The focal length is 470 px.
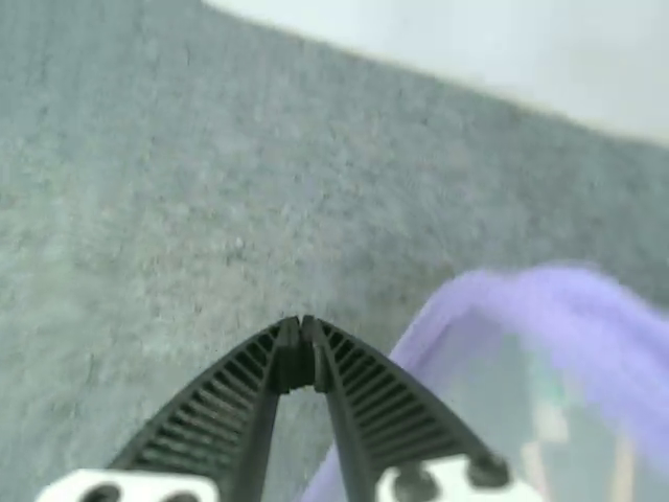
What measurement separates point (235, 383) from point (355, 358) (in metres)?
0.028

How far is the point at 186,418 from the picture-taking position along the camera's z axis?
0.285 feet

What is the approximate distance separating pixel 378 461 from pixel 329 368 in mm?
29

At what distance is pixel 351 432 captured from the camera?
85 millimetres

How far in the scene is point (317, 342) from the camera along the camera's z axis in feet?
0.377

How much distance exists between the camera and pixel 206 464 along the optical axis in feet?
0.250

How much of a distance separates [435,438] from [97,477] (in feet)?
0.174

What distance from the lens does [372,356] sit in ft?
0.350

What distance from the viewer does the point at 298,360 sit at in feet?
0.379

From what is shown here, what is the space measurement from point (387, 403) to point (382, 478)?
0.73 inches

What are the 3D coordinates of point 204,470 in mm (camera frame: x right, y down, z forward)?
(-19, 35, 75)

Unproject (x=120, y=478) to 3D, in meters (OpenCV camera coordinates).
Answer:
(-0.030, 0.034, 0.070)

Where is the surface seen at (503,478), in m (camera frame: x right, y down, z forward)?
(0.027, 0.035, 0.072)

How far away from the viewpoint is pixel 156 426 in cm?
8.5

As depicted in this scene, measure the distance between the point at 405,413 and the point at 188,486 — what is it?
39 millimetres

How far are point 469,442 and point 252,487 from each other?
3.9 centimetres

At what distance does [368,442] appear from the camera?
0.082 metres

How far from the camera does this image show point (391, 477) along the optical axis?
0.072 meters
